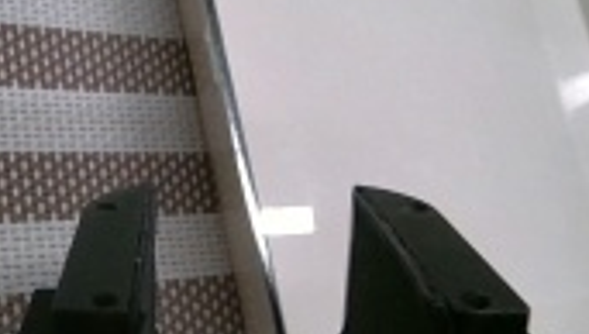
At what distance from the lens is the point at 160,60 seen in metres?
0.137

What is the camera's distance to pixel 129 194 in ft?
0.300

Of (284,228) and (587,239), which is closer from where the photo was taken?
(284,228)

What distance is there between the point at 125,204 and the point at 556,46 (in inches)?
6.45

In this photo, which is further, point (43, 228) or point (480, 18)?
point (480, 18)

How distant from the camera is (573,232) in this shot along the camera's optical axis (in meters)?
0.199

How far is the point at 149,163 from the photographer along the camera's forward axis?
12.9 cm

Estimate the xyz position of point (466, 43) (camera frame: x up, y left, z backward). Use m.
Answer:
(0.031, -0.042, -0.195)

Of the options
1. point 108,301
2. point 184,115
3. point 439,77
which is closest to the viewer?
point 108,301

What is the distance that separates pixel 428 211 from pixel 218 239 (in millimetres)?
51

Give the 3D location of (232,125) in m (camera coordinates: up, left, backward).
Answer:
(0.006, 0.010, -0.114)

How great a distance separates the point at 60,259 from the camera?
0.373ft

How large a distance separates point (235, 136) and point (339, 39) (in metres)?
0.061

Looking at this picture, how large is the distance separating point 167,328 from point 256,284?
19 mm

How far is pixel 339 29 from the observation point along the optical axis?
0.553ft

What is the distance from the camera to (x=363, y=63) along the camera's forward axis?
0.170m

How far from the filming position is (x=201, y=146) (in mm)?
137

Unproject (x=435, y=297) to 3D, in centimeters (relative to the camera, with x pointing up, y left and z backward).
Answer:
(-1.3, -1.3, -7.5)

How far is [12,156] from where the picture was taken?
11.4cm

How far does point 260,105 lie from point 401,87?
0.135ft

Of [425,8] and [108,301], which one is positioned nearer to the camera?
[108,301]

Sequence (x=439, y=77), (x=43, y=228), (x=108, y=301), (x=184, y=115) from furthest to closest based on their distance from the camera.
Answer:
1. (x=439, y=77)
2. (x=184, y=115)
3. (x=43, y=228)
4. (x=108, y=301)
